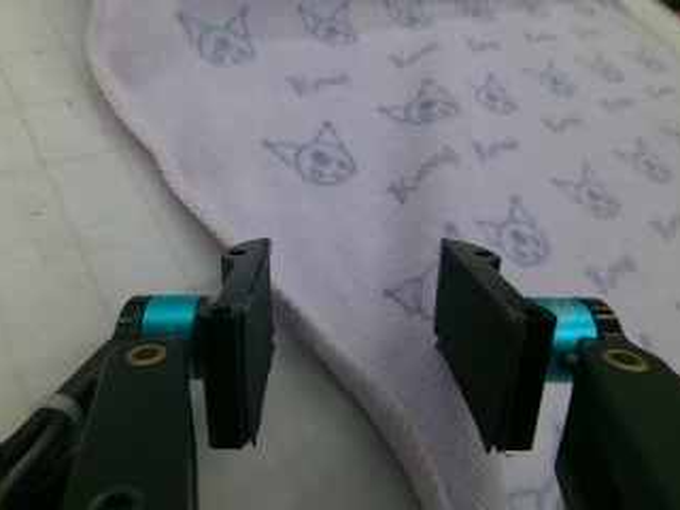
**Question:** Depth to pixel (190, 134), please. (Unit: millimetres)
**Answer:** 127 mm

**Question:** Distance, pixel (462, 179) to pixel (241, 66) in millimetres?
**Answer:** 88 mm

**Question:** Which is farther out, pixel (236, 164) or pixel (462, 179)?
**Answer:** Pixel (462, 179)

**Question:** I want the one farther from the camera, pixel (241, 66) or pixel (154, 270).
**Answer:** Pixel (241, 66)

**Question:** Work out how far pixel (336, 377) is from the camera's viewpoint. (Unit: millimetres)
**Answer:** 101 mm

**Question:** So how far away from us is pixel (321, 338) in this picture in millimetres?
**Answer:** 96 mm

